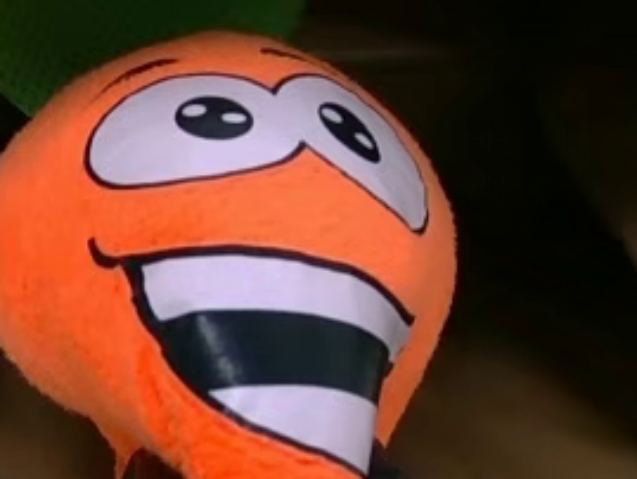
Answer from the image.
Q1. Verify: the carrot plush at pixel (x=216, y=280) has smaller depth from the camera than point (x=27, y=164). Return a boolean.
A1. true

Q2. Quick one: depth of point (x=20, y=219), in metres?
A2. 0.098 m

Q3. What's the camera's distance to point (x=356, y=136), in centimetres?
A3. 10.0 cm

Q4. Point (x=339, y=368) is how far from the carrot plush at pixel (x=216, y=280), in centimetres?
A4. 1.3 cm

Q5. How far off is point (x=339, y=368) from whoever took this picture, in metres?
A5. 0.077 m

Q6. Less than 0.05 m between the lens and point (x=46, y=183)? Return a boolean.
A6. false

